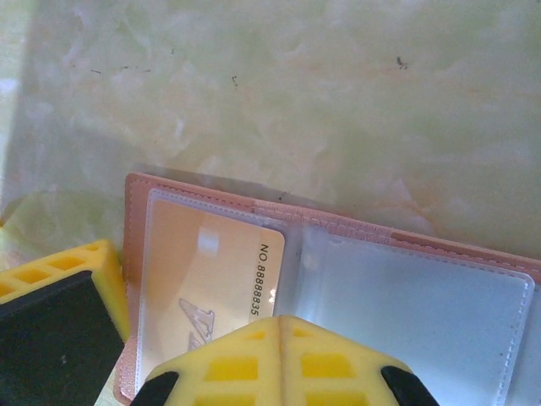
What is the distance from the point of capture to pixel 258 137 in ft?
0.36

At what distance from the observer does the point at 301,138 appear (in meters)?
0.11

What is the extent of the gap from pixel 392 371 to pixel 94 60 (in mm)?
154

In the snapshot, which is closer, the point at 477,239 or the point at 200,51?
the point at 477,239

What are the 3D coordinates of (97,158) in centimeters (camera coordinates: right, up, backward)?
(-7.6, 2.0, -14.3)

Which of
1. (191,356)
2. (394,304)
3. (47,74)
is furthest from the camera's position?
(47,74)

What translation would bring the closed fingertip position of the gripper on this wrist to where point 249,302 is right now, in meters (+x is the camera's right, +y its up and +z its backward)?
(-0.010, 0.003, -0.019)

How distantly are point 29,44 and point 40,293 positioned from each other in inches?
4.92

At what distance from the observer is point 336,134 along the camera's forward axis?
10.1cm

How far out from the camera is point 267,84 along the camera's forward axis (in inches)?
4.24

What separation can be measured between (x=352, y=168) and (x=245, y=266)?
0.05 meters

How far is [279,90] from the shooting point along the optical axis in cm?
10.6

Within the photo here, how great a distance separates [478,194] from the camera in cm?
8.8

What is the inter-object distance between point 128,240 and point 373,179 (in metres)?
0.10

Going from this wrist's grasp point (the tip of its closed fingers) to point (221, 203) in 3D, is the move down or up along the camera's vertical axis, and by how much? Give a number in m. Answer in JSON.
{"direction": "up", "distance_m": 0.036}

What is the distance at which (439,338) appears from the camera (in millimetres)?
93

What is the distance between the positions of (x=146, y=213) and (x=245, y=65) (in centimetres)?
6.8

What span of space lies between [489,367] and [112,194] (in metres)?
0.15

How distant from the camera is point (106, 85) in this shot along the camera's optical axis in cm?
13.6

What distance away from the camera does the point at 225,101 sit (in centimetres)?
11.5

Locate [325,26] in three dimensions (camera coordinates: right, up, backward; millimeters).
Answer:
(16, 53, -98)

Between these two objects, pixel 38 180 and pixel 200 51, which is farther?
pixel 38 180

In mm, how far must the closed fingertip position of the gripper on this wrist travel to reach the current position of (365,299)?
29

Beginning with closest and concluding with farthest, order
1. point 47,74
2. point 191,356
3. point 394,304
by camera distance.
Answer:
point 191,356
point 394,304
point 47,74

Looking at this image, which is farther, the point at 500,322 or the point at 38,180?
the point at 38,180

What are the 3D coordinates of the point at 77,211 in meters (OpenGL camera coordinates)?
(-0.091, -0.003, -0.152)

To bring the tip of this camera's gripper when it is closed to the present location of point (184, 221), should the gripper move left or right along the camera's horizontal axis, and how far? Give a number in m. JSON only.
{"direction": "left", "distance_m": 0.034}
